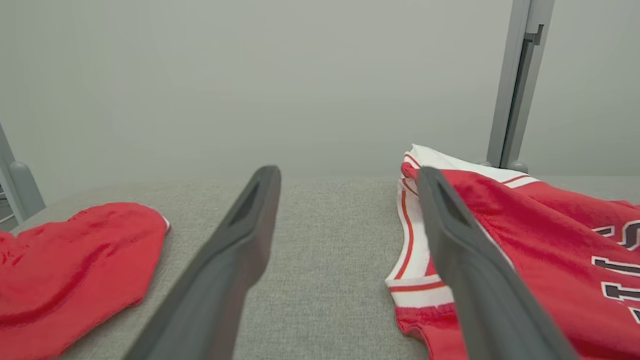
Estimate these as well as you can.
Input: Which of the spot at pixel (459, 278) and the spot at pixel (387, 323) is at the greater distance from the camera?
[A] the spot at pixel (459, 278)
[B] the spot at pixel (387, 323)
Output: B
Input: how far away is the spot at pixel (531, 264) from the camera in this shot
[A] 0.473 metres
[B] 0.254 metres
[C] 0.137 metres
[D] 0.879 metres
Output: B
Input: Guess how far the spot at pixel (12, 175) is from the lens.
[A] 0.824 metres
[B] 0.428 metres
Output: A
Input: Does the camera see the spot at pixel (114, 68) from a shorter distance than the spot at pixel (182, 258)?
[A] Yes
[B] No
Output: B
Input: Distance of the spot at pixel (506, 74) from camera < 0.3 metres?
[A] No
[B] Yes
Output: A
